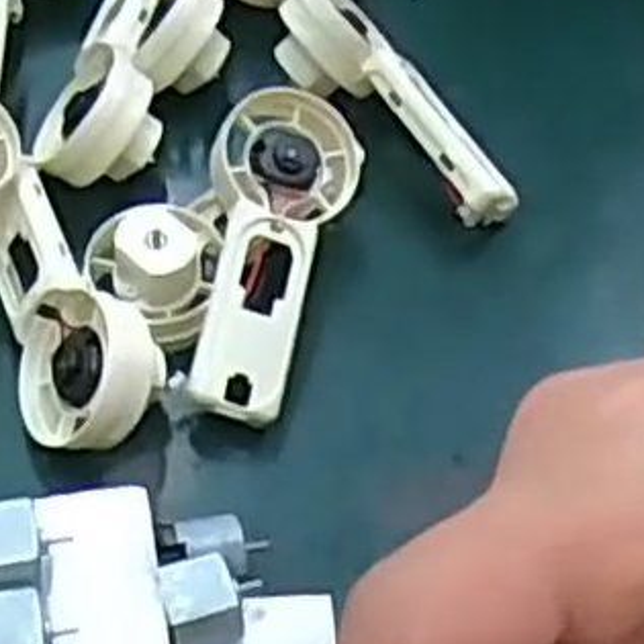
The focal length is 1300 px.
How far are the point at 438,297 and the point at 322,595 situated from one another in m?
0.106

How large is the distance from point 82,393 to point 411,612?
0.156 metres

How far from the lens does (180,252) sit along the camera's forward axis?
1.111 ft

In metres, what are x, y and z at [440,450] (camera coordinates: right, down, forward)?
(0.030, 0.033, 0.343)

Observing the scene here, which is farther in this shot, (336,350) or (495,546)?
(336,350)

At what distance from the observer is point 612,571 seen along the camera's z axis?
18.0 cm

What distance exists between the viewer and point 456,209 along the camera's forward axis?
368 mm

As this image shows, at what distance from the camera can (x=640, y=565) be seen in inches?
7.08

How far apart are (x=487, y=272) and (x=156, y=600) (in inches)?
5.82

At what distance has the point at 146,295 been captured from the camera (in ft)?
1.118

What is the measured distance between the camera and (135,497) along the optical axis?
289 millimetres

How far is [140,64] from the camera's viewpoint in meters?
0.372

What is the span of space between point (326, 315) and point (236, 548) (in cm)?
8.3

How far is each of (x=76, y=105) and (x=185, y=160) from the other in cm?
5.6

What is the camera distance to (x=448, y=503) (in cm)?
33.4

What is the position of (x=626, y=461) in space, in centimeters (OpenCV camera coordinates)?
(4.1, 1.9, 18.2)

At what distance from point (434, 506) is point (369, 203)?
3.76 inches

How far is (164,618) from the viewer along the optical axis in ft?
0.913

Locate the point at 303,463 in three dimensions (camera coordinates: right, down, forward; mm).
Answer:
(-5, 36, 336)
